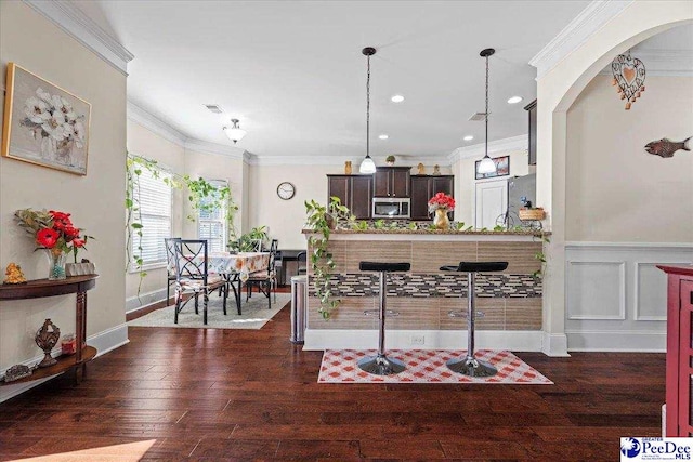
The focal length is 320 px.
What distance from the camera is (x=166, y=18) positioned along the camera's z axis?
8.33ft

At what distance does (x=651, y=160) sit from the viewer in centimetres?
299

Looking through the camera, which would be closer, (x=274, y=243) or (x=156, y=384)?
(x=156, y=384)

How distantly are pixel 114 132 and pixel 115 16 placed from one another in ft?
3.25

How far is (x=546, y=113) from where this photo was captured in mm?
3061

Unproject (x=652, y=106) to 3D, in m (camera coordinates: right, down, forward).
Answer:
(2.88, -1.17, 3.01)

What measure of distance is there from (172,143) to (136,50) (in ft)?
8.76

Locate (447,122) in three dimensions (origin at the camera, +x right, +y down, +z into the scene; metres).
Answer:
(1.56, -1.67, 4.93)

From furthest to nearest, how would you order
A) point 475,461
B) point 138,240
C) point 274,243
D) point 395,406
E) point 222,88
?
point 274,243
point 138,240
point 222,88
point 395,406
point 475,461

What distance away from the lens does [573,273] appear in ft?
9.90

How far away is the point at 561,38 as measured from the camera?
2730mm

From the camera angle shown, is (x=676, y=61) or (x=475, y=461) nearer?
(x=475, y=461)

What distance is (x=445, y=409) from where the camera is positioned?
2014 millimetres

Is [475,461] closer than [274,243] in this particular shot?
Yes

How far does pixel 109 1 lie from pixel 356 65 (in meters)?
2.05

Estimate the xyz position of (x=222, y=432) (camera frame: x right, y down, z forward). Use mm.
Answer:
(-689, 1119, 1776)

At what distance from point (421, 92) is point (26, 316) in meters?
4.21

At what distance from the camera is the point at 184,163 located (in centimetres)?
595

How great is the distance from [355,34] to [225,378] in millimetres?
2987

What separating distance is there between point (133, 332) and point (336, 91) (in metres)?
3.56

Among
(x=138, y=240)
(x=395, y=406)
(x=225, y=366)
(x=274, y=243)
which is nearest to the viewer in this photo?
(x=395, y=406)

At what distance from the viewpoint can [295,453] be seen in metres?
1.60

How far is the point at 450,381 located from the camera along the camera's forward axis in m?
2.39
